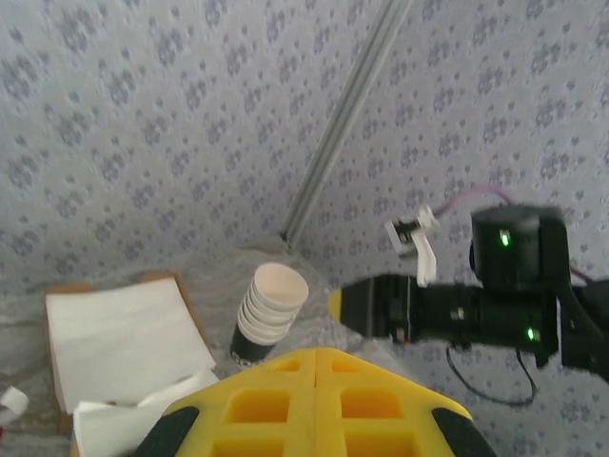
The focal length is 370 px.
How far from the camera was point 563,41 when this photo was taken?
577mm

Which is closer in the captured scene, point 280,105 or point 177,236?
point 280,105

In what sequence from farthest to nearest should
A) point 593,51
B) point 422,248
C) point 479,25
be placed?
point 479,25, point 593,51, point 422,248

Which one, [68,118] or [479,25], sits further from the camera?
[479,25]

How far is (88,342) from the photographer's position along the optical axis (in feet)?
1.78

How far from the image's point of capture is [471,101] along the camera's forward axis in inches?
26.94

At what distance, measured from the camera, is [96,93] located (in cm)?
49.8

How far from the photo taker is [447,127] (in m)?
0.72

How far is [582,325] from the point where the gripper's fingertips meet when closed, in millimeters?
276

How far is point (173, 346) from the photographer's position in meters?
0.59

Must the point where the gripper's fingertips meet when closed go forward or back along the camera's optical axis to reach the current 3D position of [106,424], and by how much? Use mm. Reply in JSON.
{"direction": "forward", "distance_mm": 188}

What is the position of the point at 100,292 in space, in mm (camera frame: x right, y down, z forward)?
(-350, 107, 621)

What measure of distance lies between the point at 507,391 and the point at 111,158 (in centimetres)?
83.2

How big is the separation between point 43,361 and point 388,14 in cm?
85.3

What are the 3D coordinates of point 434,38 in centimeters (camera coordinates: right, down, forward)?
(24.0, -36.5, 70.9)

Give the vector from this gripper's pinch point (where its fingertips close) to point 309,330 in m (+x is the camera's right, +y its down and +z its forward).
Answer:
(0.000, 0.179, 0.692)

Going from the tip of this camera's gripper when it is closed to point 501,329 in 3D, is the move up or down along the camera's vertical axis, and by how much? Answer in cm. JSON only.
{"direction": "down", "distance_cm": 5.1}

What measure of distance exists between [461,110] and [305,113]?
313 mm

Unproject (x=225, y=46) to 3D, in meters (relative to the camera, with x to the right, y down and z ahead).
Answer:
(-0.131, -0.285, 0.578)

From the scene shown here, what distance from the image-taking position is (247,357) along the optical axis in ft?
2.07

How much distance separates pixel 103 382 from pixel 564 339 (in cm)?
53.7

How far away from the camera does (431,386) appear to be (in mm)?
841

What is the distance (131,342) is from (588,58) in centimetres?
81.8

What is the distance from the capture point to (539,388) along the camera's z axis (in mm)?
687

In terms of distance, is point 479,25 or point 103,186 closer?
point 103,186

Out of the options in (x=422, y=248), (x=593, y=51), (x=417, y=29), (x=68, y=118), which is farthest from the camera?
(x=417, y=29)

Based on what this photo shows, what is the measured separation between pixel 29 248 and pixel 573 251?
87.9 cm
